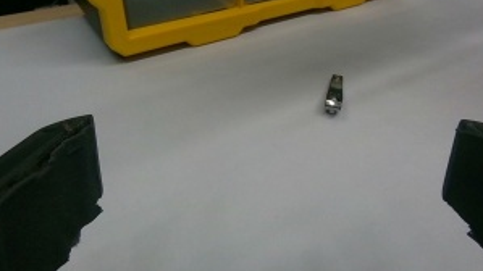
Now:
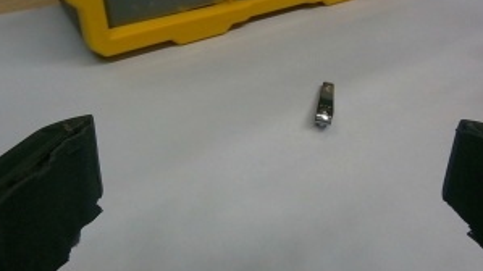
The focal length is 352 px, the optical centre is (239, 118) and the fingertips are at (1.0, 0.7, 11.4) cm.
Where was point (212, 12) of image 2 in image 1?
[224, 14]
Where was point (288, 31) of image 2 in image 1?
[297, 33]
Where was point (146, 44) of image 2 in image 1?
[162, 45]
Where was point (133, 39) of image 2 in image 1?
[150, 40]
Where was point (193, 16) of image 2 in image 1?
[206, 19]
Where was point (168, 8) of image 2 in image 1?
[183, 13]
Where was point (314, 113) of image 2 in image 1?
[324, 100]
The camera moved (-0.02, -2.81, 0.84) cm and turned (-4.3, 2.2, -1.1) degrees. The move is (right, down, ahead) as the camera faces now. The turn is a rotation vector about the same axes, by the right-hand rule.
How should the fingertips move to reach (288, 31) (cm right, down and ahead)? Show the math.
In image 1: (297, 33)
Lens distortion: small
With the camera's turn undone = (297, 33) rotated by (4.3, -2.2, 1.1) degrees = (286, 6)
Parallax in y = 6 - 31 = -25 px
Pixels from centre = 6 - 118 = -112 px
Depth = (focal length × move down - pixels from centre × move ahead) / parallax = (352 × (-2.81) - (-112) × 0.84) / (-25) = (-989.12 - (-94.08)) / (-25) = -895.04 / (-25) = 35.8 cm
Right of the camera = (x - centre x) × depth / focal length = (288 - 239) × 35.8 / 352 = 5.0 cm
Down from the camera = (y - centre y) × depth / focal length = (31 - 118) × 35.8 / 352 = -8.8 cm
From the fingertips = (right, down, depth) - fingertips = (5.0, -8.8, 35.8) - (1.0, 0.7, 11.4) = (4.0, -9.5, 24.4) cm
If I closed now, would that point be between the fingertips? no
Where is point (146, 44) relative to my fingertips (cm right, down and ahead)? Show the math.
In image 1: (162, 45)
Lens distortion: small
With the camera's turn undone = (162, 45) rotated by (4.3, -2.2, 1.1) degrees = (148, 14)
Parallax in y = 14 - 44 = -30 px
Pixels from centre = 14 - 118 = -104 px
Depth = (focal length × move down - pixels from centre × move ahead) / parallax = (352 × (-2.81) - (-104) × 0.84) / (-30) = (-989.12 - (-87.36)) / (-30) = -901.76 / (-30) = 30.1 cm
Right of the camera = (x - centre x) × depth / focal length = (146 - 239) × 30.1 / 352 = -8.0 cm
Down from the camera = (y - centre y) × depth / focal length = (44 - 118) × 30.1 / 352 = -6.3 cm
From the fingertips = (right, down, depth) - fingertips = (-8.0, -6.3, 30.1) - (1.0, 0.7, 11.4) = (-9.0, -7.0, 18.7) cm
If I closed now, would that point be between the fingertips? no
